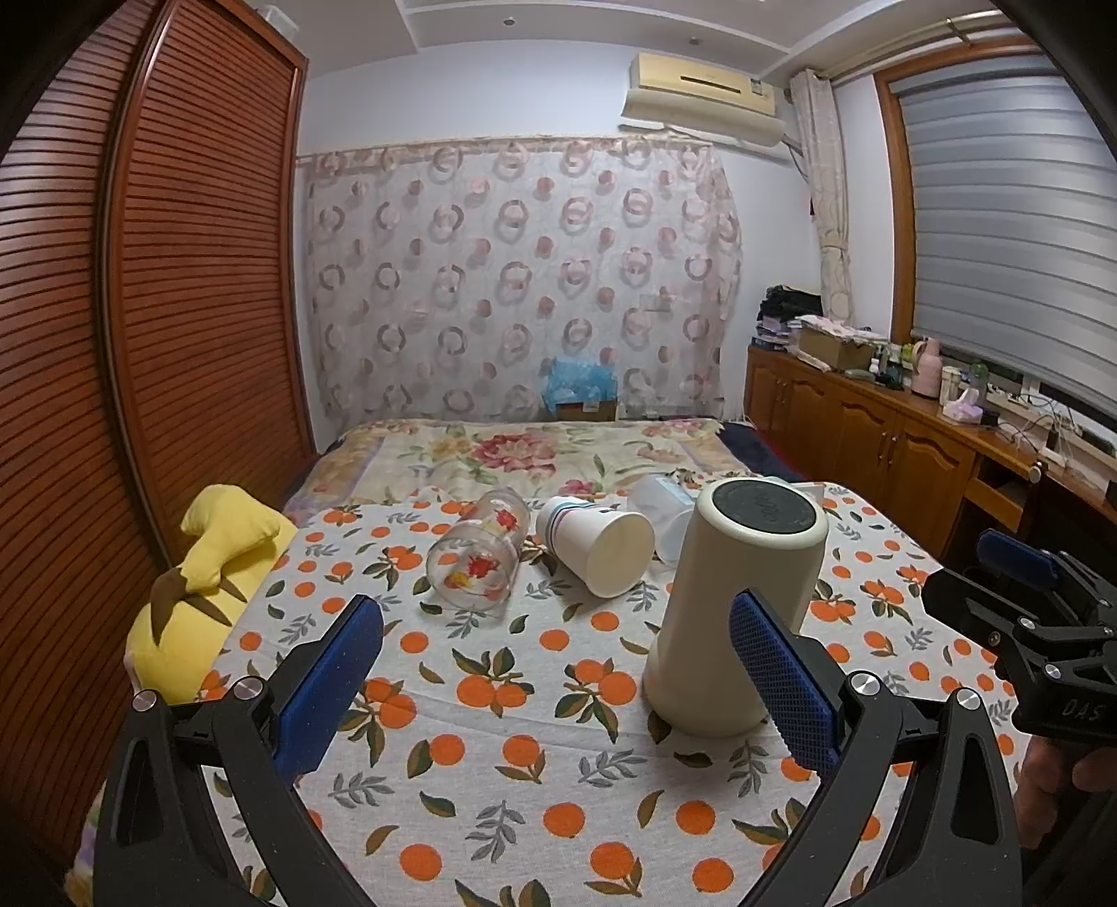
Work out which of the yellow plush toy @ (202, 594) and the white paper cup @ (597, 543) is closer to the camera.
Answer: the white paper cup
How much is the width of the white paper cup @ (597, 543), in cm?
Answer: 6.2 cm
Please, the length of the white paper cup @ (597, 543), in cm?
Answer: 9.8 cm
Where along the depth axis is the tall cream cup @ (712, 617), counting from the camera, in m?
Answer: 0.183 m
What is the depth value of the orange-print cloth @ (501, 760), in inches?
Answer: 7.8 in
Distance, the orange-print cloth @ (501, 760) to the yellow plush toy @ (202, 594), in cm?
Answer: 46.8 cm
